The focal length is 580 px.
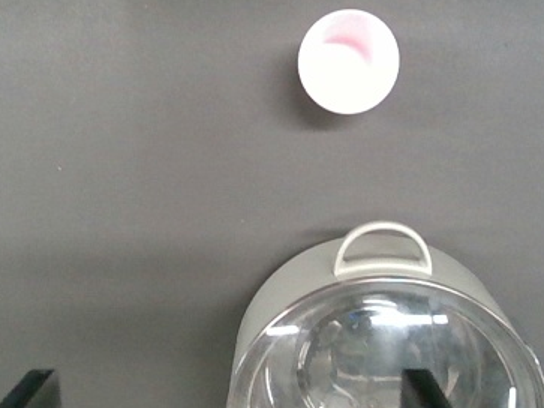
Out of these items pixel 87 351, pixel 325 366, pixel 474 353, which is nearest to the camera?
pixel 474 353

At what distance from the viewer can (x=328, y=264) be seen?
45.9cm

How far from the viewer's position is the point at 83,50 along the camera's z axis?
52.3cm

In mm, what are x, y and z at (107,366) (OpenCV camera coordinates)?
(-166, 163, 582)

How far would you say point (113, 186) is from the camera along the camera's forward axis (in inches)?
21.49

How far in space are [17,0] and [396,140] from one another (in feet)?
1.210

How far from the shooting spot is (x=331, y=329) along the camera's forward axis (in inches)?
20.97

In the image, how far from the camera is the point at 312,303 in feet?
1.395

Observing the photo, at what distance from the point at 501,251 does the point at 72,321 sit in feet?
1.372

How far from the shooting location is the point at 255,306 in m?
0.503

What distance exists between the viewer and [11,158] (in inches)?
21.44

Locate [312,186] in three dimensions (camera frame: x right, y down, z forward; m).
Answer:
(0.037, -0.016, 0.539)

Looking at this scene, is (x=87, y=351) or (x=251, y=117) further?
(x=87, y=351)

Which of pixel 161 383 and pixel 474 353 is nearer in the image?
pixel 474 353

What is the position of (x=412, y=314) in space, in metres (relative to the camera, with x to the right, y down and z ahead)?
(0.125, 0.098, 0.524)

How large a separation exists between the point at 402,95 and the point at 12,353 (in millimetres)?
458

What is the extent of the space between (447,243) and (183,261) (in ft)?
0.817

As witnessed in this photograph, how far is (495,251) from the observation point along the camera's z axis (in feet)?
1.785

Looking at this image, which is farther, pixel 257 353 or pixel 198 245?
pixel 198 245

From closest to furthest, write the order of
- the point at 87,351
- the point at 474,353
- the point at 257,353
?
the point at 257,353 < the point at 474,353 < the point at 87,351

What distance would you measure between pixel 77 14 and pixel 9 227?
0.703 ft

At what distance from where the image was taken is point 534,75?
0.513 metres

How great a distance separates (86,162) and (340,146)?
239mm
